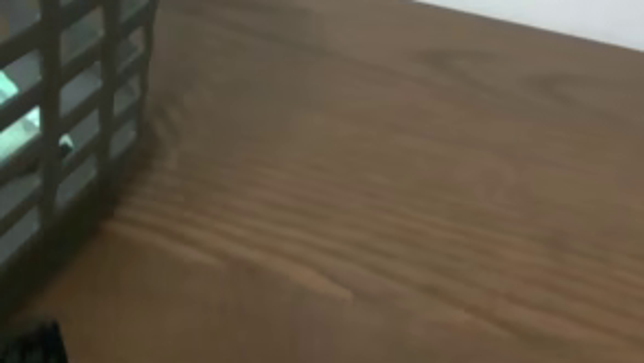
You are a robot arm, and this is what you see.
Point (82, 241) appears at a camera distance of 34.0 cm.
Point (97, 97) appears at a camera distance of 28.2 cm.
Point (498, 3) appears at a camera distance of 57.3 cm.
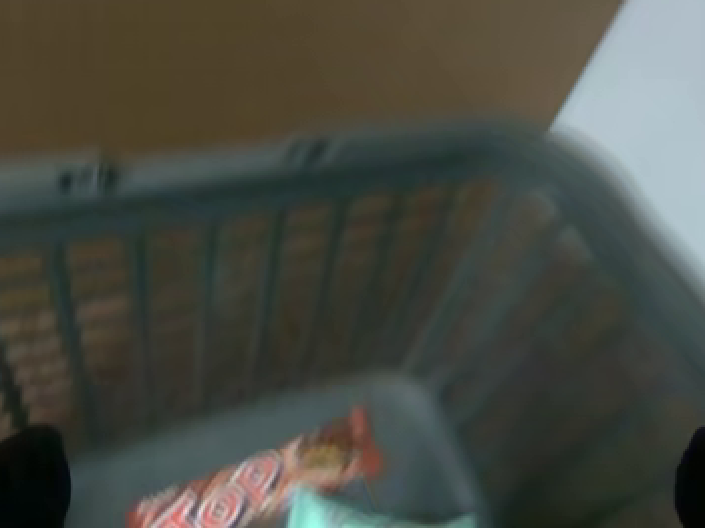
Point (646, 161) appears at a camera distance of 58.1 cm.
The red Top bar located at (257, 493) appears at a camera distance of 44.2 cm.
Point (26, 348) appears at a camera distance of 34.1 cm.
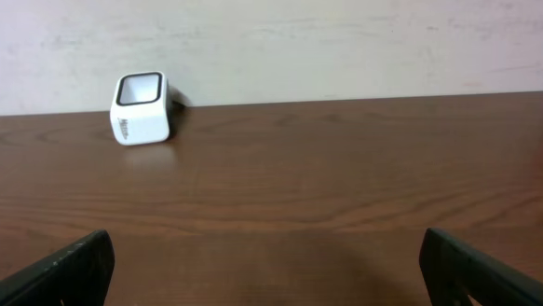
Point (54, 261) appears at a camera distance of 7.1 cm.
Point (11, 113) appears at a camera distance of 61.3 cm.
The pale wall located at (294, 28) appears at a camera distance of 53.2 cm.
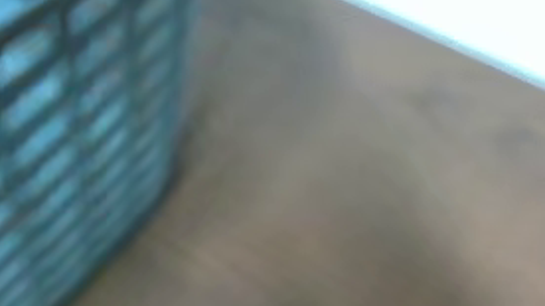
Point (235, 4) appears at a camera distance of 61.9 cm.
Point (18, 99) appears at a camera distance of 23.9 cm.
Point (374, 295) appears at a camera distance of 44.4 cm.
